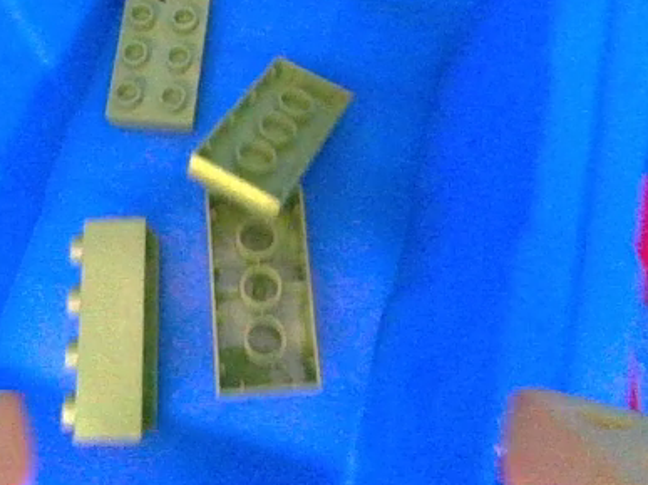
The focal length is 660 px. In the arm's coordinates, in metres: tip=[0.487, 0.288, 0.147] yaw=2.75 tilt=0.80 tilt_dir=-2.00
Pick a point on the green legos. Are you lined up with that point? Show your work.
Green legos: pixel (262, 318)
Spot straight below the gripper: (248, 418)
Error right in the image ≈ 0.004 m
Error up in the image ≈ 0.031 m
Image right, in the arm's axes = (cos(yaw), sin(yaw)) = (cos(2.75), sin(2.75)) = (-0.924, 0.382)
Image up, in the arm's axes = (-sin(yaw), cos(yaw)) = (-0.382, -0.924)
Move = error right × image right + error up × image up = 0.004 × (-0.924, 0.382) + 0.031 × (-0.382, -0.924) = (-0.016, -0.027) m
Goal = tip + move = (0.487, 0.288) + (-0.016, -0.027) = (0.471, 0.261) m
Length of the move = √((-0.016)² + (-0.027)²) = 0.031 m
Lined up (within 0.02 m)? 0.031 ≥ 0.02, so no
